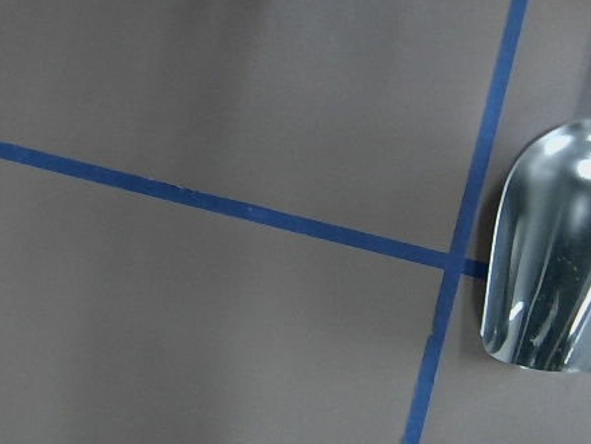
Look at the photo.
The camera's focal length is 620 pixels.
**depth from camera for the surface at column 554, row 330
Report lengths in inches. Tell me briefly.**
About 14.0 inches.

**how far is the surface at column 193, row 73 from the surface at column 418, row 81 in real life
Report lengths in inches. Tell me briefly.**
Approximately 5.4 inches.

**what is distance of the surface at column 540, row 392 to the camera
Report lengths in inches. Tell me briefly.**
I'd say 14.9 inches.

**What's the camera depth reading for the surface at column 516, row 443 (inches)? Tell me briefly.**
Roughly 14.8 inches.

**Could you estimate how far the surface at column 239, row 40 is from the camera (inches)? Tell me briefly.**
Its depth is about 14.8 inches.

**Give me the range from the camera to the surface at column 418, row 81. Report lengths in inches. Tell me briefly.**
That's 15.0 inches.

